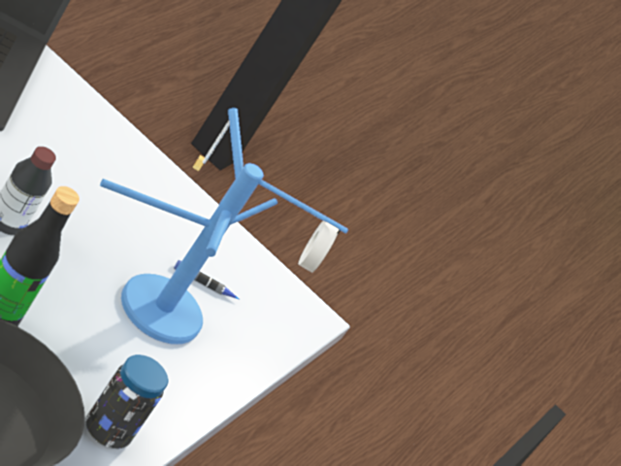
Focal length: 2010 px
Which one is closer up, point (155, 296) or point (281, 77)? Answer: point (155, 296)
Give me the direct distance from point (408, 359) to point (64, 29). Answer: around 104 centimeters
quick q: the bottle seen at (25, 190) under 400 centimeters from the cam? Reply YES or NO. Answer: YES
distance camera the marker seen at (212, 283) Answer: around 272 centimeters
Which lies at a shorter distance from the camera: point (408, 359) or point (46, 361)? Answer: point (46, 361)
